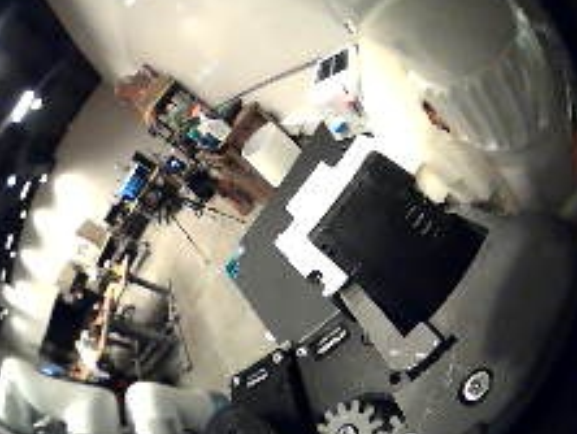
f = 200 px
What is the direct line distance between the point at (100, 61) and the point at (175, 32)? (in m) Roughly 3.09 metres in a straight line.
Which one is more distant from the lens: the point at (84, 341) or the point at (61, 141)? The farther one is the point at (61, 141).
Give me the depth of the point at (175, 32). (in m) That's 0.81 metres.
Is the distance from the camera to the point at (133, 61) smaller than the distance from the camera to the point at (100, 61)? Yes
